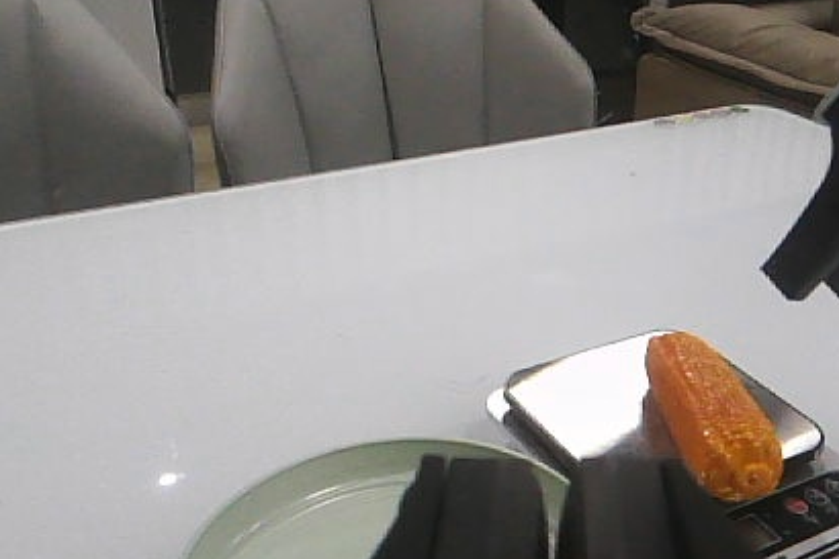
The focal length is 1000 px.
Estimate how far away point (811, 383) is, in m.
0.66
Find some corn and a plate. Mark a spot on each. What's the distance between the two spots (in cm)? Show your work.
Corn: pixel (725, 437), depth ≈ 46.8 cm
Plate: pixel (279, 555), depth ≈ 47.7 cm
Offset in the image plane ≈ 21.8 cm
Depth offset = 47.7 − 46.8 = 0.9 cm
Total distance = √(offset in the image plane² + depth offset²) = √(21.8² + 0.9²) = 21.8 cm
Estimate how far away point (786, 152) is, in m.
1.07
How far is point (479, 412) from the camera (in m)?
0.61
